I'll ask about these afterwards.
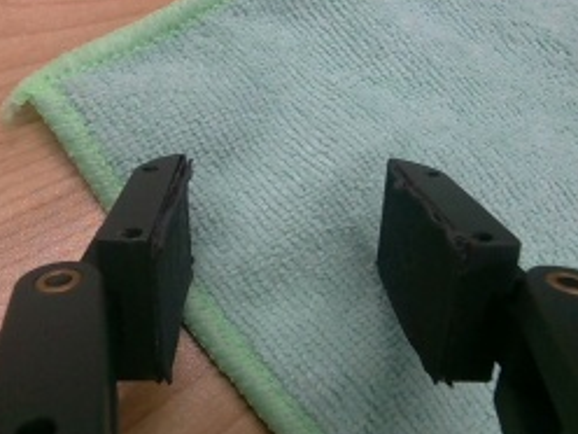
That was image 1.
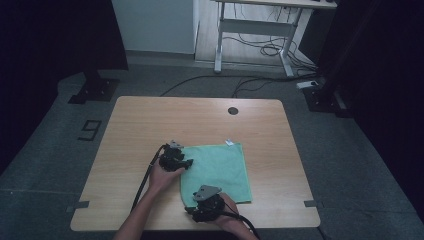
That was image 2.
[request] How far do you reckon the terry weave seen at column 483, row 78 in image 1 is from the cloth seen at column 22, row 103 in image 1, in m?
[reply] My estimate is 0.124 m.
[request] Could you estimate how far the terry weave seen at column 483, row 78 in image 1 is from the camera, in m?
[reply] 0.149 m from the camera.
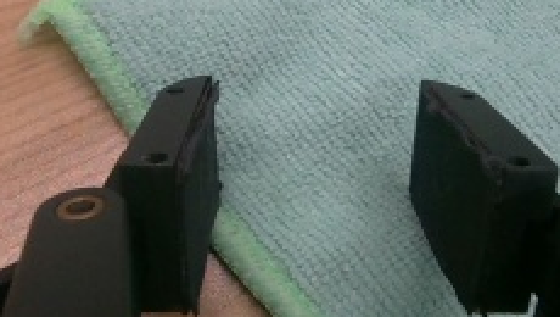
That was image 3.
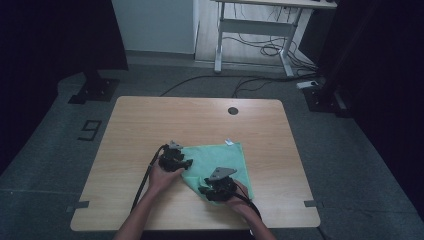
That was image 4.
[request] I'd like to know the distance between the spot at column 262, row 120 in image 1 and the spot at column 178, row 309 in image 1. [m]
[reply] The distance is about 0.051 m.
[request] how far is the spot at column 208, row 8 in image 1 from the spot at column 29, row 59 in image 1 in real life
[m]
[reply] Somewhere around 0.047 m.
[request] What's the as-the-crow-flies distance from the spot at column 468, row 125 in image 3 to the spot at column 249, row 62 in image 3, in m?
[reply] Somewhere around 0.048 m.
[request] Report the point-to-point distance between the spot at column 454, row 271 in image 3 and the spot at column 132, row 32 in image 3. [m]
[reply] I get 0.078 m.
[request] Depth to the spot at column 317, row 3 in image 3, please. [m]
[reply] It's roughly 0.122 m from the lens.
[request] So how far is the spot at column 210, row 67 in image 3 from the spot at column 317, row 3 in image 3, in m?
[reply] roughly 0.033 m
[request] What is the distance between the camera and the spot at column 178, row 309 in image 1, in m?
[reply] It's about 0.085 m away.
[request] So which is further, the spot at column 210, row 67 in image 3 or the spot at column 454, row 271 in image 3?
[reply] The spot at column 210, row 67 in image 3, by depth.
